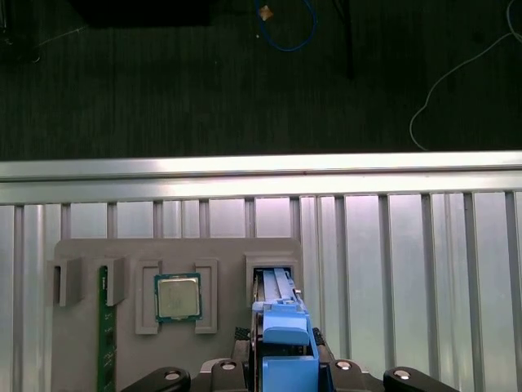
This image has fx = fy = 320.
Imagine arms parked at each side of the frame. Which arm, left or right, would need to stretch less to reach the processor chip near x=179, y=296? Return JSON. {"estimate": "left"}
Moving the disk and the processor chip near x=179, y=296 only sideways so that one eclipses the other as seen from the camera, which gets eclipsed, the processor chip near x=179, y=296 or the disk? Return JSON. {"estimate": "the processor chip"}
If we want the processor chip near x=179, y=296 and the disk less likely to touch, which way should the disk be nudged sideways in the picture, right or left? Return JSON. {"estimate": "right"}
